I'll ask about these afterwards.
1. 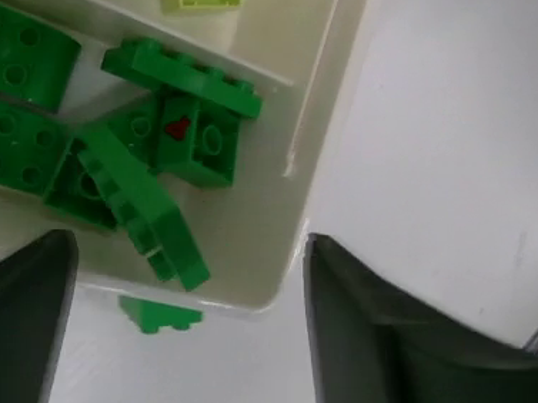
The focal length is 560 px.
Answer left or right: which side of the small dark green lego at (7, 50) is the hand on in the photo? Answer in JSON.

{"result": "right"}

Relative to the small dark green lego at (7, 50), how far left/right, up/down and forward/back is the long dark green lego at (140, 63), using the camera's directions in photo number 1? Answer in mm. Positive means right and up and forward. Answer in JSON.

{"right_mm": 52, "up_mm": -5, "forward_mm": -1}

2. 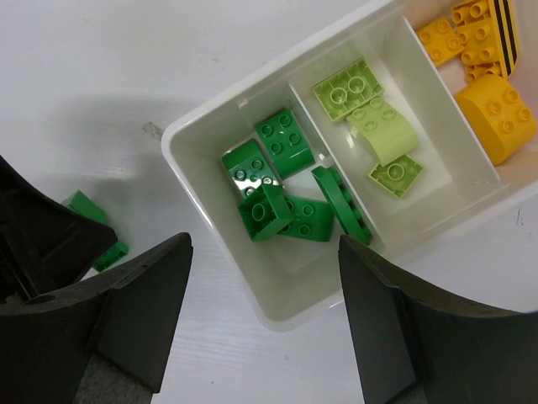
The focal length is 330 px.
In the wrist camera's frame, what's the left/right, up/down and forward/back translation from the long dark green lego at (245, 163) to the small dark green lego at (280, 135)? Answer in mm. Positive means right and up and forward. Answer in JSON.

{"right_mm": 28, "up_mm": 22, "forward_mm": -3}

